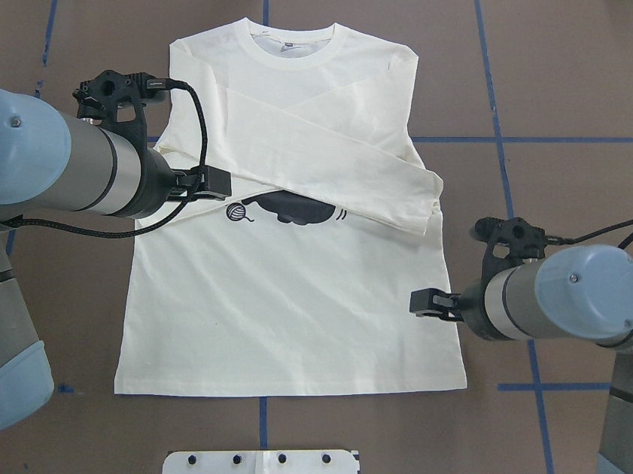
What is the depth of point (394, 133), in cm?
89.1
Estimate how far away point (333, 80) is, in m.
0.937
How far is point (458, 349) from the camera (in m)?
0.775
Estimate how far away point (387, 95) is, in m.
0.927
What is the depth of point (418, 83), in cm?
93.6
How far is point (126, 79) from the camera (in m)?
0.493
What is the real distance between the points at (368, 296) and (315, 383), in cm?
15.2
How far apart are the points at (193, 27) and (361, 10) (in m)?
0.319
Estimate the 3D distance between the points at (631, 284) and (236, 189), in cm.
55.9
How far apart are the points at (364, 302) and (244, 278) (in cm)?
18.7
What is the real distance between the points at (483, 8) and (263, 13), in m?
0.418
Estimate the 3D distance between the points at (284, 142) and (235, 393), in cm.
40.6
